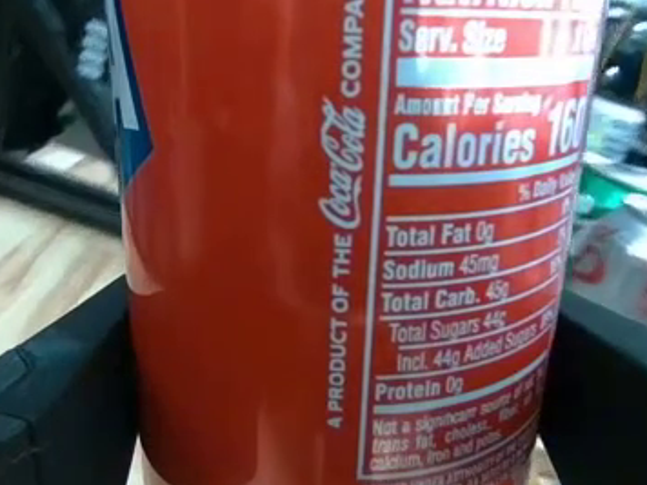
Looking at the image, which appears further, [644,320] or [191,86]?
[644,320]

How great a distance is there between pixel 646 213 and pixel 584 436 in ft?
0.676

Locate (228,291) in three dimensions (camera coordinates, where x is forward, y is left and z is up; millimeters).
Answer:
(66, 11, -5)

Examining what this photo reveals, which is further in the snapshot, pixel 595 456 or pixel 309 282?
pixel 595 456

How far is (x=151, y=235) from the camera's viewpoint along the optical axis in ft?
0.227

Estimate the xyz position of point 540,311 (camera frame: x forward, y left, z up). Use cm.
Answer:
(7.7, -2.7, -0.9)

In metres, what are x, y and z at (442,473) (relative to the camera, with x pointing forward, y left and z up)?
(0.075, -0.014, -0.028)

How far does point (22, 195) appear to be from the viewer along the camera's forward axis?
638mm

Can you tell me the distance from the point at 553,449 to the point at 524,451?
0.011 meters

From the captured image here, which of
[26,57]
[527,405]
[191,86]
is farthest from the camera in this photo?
[26,57]

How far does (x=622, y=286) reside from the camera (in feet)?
0.848

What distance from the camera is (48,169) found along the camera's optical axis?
68.1 cm

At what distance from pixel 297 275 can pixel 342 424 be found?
0.062 feet

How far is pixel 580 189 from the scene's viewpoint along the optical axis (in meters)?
0.322

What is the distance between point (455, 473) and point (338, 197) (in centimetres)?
3.9

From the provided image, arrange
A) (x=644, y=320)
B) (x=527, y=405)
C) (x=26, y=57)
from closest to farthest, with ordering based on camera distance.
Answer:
(x=527, y=405) → (x=644, y=320) → (x=26, y=57)

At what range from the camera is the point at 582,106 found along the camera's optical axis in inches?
2.72

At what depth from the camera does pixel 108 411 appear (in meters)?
0.080

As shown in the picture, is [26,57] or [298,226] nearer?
[298,226]

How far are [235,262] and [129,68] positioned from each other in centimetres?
2.5

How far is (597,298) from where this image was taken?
0.876 feet

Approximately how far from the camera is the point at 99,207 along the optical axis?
0.660 metres

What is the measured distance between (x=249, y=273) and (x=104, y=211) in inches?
25.23
